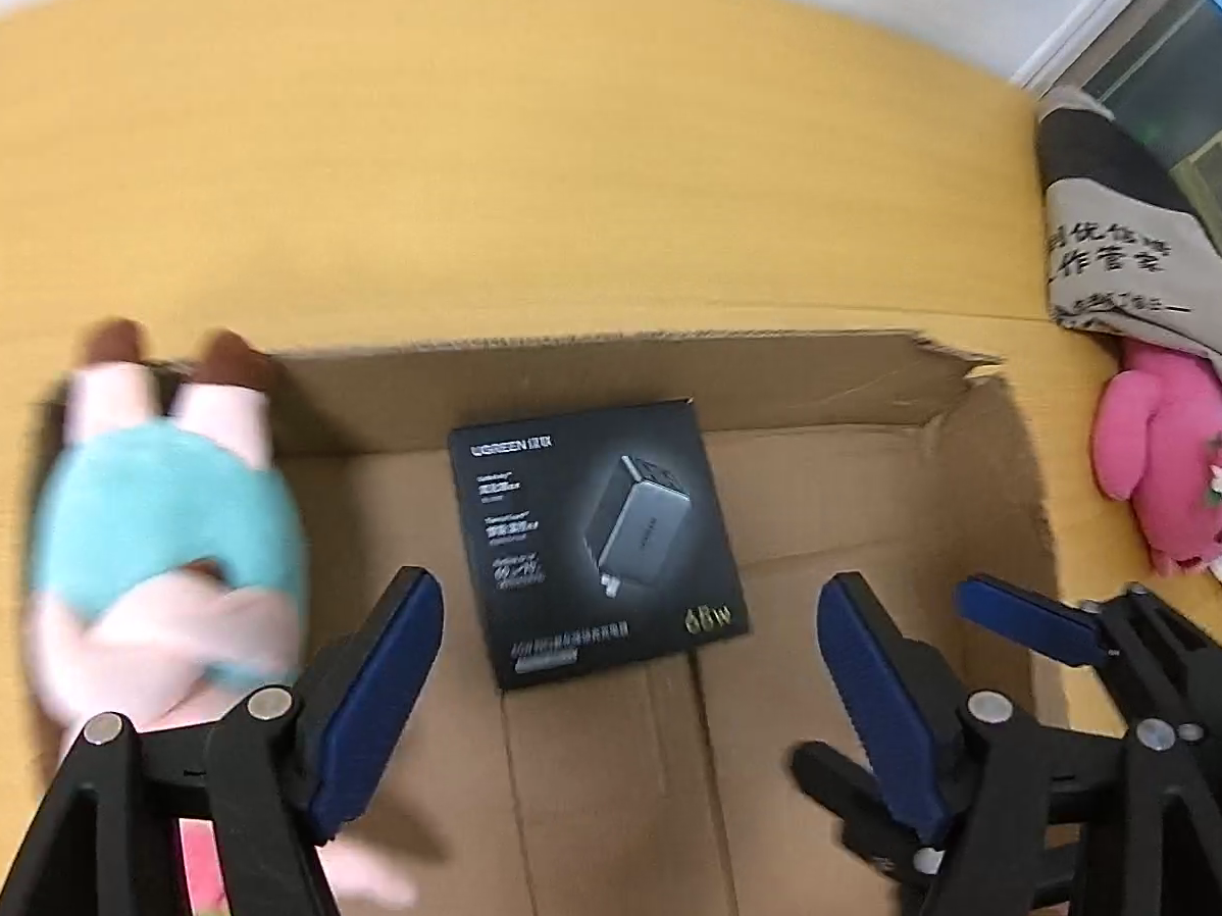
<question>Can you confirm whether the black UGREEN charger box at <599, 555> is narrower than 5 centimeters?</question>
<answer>No.</answer>
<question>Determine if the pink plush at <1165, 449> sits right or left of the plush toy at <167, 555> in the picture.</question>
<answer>Right.</answer>
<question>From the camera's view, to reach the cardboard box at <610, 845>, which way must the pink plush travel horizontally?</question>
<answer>Left.</answer>
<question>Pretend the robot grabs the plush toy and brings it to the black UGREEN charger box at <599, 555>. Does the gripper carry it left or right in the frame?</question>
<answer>Right.</answer>
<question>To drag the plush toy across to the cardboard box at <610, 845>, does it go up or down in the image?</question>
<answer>Down.</answer>
